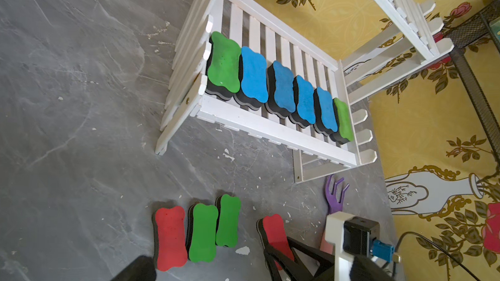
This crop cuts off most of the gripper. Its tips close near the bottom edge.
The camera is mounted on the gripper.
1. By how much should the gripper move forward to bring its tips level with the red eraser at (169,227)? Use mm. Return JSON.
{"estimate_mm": 138}
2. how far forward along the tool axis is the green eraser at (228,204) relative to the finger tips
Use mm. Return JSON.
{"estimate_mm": 196}
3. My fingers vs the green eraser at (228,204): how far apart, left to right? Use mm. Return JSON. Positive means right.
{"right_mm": -33}
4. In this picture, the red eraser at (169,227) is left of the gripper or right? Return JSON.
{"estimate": "left"}
